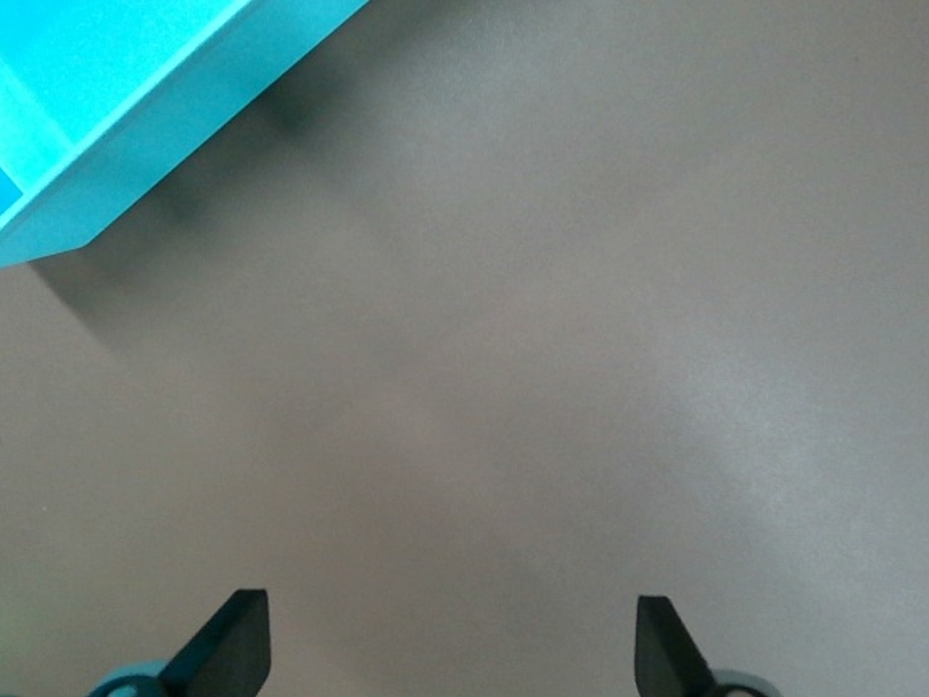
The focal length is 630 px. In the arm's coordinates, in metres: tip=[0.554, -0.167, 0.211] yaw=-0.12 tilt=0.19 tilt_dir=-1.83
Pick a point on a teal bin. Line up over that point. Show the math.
Teal bin: pixel (95, 95)
Where the gripper would land: (484, 401)
Offset right in the picture ≈ -0.202 m
Offset up in the picture ≈ 0.173 m
Picture right, in the arm's axes = (cos(yaw), sin(yaw)) = (cos(-0.12), sin(-0.12)) = (0.993, -0.120)
Picture up, in the arm's axes = (-sin(yaw), cos(yaw)) = (0.120, 0.993)
Move = offset right × picture right + offset up × picture up = -0.202 × (0.993, -0.120) + 0.173 × (0.120, 0.993) = (-0.180, 0.196) m
Target = tip + move = (0.554, -0.167) + (-0.180, 0.196) = (0.374, 0.029) m
Length of the move = √((-0.180)² + 0.196²) = 0.266 m
Already lined up (within 0.02 m)? 0.266 ≥ 0.02, so no
